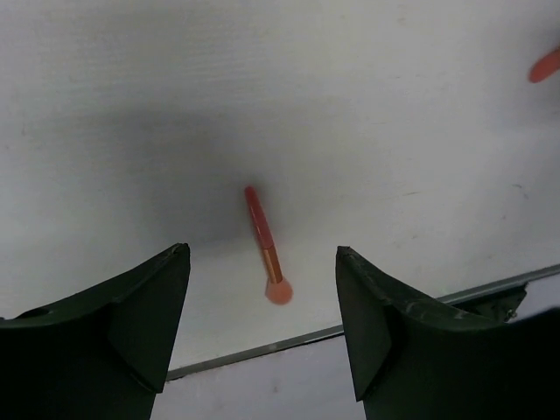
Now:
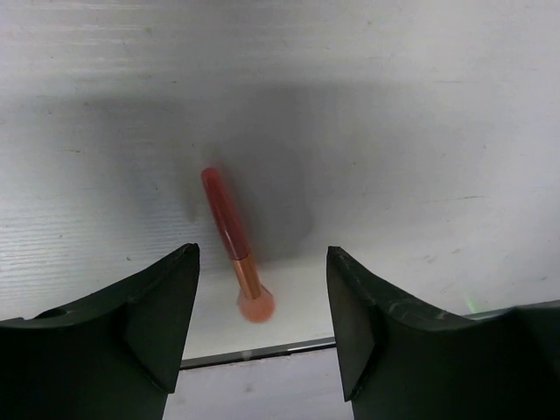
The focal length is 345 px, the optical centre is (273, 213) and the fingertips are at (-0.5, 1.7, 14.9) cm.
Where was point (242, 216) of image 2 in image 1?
[267, 216]
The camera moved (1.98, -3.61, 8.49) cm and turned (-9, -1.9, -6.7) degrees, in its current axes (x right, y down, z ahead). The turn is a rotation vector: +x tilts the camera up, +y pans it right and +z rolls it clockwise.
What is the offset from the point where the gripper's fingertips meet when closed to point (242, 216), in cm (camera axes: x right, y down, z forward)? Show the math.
In image 1: (267, 216)
Lens distortion: small
Without the rotation = (267, 216) rotated by (9, 1.9, 6.7) degrees = (281, 161)
Parallax in y = 161 − 216 = -55 px
Pixels from centre = 161 − 213 = -52 px
Depth = (focal length × move down − pixels from centre × move ahead) ÷ parallax = (345 × (-3.61) − (-52) × 8.49) ÷ (-55) = (-1245.45 − (-441.48)) ÷ (-55) = -803.97 ÷ (-55) = 14.6 cm
Right of the camera = (x − centre x) × depth ÷ focal length = (242 − 273) × 14.6 ÷ 345 = -1.3 cm
Down from the camera = (y − centre y) × depth ÷ focal length = (216 − 213) × 14.6 ÷ 345 = 0.1 cm
Offset = (right, down, depth) − fingertips = (-1.3, 0.1, 14.6) − (-0.5, 1.7, 14.9) = (-0.8, -1.6, -0.3) cm
Would closing now pinch that exact spot? maybe
